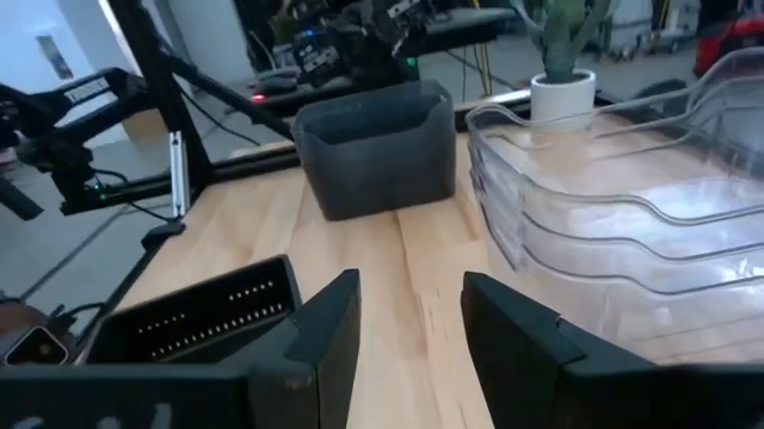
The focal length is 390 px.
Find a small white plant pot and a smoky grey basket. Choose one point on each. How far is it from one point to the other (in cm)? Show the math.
Small white plant pot: pixel (562, 105), depth ≈ 57.4 cm
Smoky grey basket: pixel (376, 150), depth ≈ 44.8 cm
Difference across the image ≈ 29.1 cm
Depth difference = 57.4 - 44.8 = 12.6 cm
Straight-line distance = √(difference across the image² + depth difference²) = √(29.1² + 12.6²) = 31.7 cm
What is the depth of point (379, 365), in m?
0.30
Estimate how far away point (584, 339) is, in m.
0.07
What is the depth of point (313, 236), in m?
0.49
